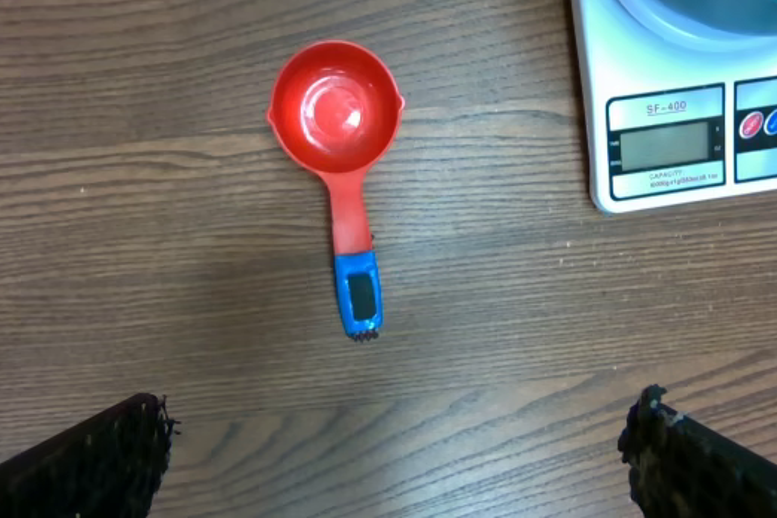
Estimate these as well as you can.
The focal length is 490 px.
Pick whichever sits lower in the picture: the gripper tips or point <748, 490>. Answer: point <748, 490>
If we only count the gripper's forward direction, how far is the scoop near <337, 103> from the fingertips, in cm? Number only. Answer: 19.6
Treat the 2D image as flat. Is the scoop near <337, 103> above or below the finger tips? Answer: above
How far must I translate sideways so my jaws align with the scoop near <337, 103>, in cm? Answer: left by 3.5
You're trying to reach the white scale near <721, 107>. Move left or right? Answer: right
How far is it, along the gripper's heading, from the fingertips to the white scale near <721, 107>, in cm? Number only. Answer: 20.0
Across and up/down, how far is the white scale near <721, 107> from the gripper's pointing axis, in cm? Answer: right by 17.4; up by 2.7
